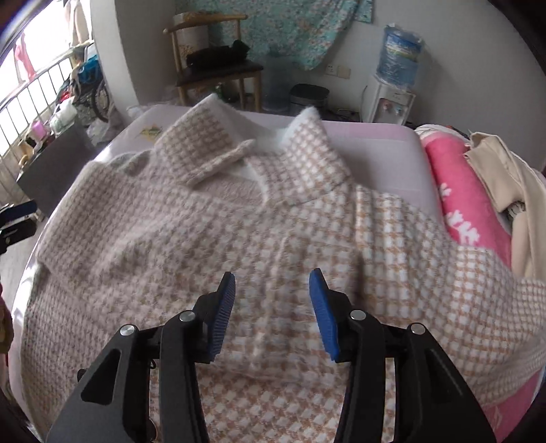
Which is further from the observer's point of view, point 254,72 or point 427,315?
point 254,72

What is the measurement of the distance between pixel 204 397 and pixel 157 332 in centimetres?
8.9

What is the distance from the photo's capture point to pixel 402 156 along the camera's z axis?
0.730ft

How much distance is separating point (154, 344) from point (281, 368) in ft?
0.31

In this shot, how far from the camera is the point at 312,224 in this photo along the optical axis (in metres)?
0.18

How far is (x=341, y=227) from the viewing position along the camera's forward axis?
6.89 inches

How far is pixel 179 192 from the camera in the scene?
0.21m

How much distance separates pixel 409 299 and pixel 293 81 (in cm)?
149.3

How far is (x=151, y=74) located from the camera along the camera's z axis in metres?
0.96

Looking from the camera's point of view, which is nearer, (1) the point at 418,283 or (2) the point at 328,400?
(2) the point at 328,400

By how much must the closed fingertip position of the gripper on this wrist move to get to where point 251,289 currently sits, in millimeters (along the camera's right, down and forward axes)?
(-16, 13, 28)

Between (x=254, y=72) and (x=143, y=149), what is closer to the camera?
(x=143, y=149)

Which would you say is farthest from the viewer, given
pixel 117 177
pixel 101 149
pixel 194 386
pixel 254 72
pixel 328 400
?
pixel 101 149

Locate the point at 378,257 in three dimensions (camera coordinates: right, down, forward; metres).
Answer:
(0.085, 0.025, 0.150)

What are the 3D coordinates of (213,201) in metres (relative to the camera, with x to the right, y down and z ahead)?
(-0.056, -0.024, 0.202)

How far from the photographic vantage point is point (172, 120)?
0.33 meters

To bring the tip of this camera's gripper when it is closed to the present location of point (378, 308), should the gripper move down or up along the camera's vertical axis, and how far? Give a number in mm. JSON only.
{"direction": "down", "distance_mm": 24}

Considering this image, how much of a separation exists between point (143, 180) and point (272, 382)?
9.90 inches

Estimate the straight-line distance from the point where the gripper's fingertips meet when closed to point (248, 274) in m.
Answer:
0.04

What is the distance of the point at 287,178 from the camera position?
216mm

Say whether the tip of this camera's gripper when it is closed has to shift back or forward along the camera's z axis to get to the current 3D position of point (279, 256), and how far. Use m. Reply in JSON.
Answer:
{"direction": "forward", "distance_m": 0.042}

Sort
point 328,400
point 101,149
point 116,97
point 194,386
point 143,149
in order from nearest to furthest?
point 194,386 → point 328,400 → point 143,149 → point 116,97 → point 101,149

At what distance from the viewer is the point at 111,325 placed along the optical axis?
0.426 ft

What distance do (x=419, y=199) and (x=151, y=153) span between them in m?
0.34

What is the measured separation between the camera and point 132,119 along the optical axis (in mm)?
1007

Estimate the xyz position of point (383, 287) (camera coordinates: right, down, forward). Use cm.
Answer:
(8.5, 4.6, 13.7)

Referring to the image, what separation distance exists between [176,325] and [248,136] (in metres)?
0.25
